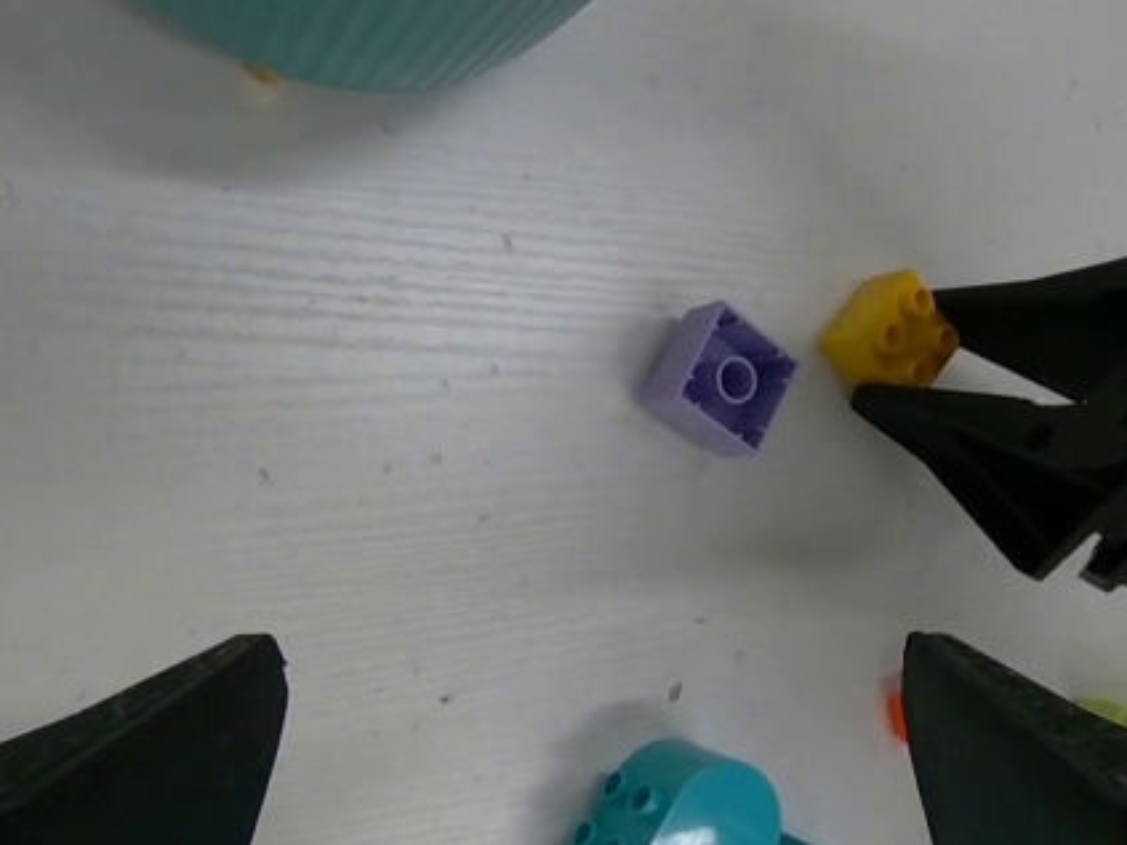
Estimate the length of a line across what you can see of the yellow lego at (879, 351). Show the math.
True size: about 3.6 cm
Edge pixels: (847, 383), (932, 299)
Size in the image = sqrt((932 - 847)^2 + (383 - 299)^2) = 120 px
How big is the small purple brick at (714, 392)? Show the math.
True size: about 3.6 cm
Edge pixels: (689, 439), (750, 327)
Size in the image = sqrt((750 - 689)^2 + (439 - 327)^2) = 128 px
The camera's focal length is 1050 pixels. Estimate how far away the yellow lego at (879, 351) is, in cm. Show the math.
Depth = focal length * true size / size in the image = 1050 * 3.6 / 120 = 31.5 cm
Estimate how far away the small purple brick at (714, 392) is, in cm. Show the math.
Depth = focal length * true size / size in the image = 1050 * 3.6 / 128 = 29.5 cm
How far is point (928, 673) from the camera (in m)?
0.138
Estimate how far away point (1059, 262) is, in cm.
38.3
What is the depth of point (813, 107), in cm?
32.8
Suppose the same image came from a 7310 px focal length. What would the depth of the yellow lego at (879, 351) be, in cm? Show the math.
Depth = focal length * true size / size in the image = 7310 * 3.6 / 120 = 219.3 cm
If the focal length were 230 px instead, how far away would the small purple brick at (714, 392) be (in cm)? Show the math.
Depth = focal length * true size / size in the image = 230 * 3.6 / 128 = 6.5 cm
